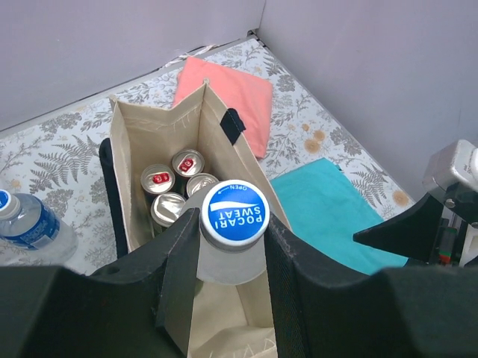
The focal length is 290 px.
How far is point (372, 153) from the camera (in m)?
0.754
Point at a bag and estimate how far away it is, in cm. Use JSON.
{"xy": [221, 303], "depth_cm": 51.0}
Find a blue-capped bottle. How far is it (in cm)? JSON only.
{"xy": [234, 216], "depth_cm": 12.3}
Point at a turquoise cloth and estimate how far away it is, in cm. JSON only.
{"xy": [326, 209], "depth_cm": 59.6}
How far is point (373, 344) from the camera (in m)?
0.038
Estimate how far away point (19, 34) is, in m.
0.486
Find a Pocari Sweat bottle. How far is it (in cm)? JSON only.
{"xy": [30, 225], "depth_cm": 36.1}
